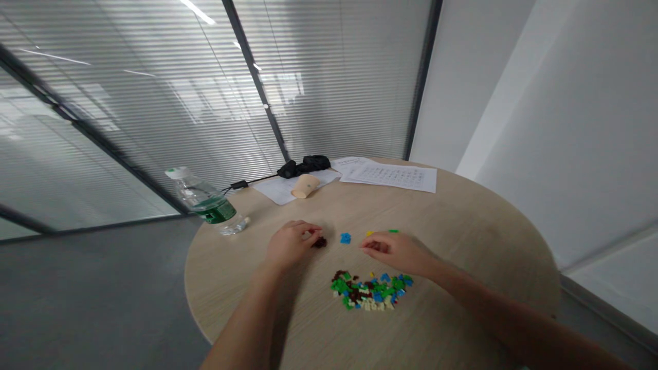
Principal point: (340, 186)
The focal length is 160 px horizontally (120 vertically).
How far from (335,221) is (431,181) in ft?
1.265

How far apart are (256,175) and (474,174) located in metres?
1.556

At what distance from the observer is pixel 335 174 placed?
670mm

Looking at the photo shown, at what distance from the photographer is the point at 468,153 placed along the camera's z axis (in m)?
0.941

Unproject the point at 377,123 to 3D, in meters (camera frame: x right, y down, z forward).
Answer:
(0.325, -0.734, 1.453)

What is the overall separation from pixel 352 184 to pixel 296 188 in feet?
0.644

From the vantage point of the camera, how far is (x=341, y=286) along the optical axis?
0.274 meters

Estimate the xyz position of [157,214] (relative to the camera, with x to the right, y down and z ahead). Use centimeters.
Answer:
(-157.9, 32.6, 141.8)

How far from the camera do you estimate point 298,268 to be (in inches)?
12.27

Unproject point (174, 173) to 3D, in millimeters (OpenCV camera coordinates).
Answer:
(-292, -28, 287)

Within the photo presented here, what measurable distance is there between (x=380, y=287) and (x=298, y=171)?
1.856 ft

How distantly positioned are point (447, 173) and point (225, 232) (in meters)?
0.751

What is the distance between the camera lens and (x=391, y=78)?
114.8 cm

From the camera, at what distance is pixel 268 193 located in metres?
0.575

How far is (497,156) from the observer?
0.904 m

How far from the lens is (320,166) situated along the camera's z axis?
690 millimetres

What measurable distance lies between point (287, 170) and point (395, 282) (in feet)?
1.850

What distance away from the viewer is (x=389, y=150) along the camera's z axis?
146.6 cm
